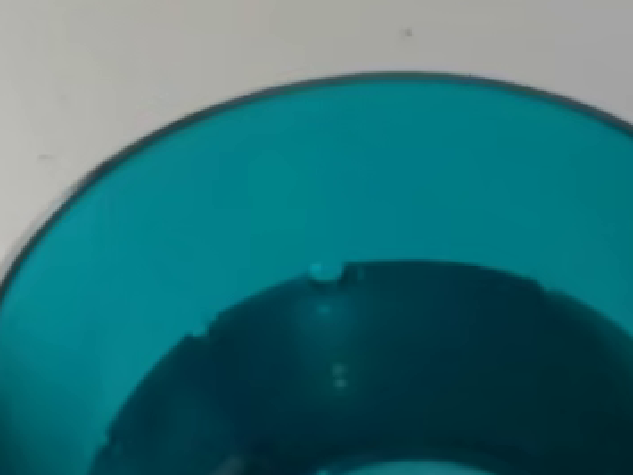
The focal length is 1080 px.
### i need the depth for the point at 364,116
Use metres. Round it.
0.12 m.

### Please report the distance between the lens and the point at 88,138. Use metres. Round it.
0.27 m.

### I need to know which is nearer the camera, the point at 41,329 or the point at 239,24.
The point at 41,329.

### How much distance separates the camera from the point at 166,4, in metres? Round it.
0.31 m.

### What's the camera's distance to the point at 562,27, in metres? Round it.
0.29 m.

### Length of the straight line joining the point at 86,163 and the point at 239,24, in metres? Round it.
0.06 m.

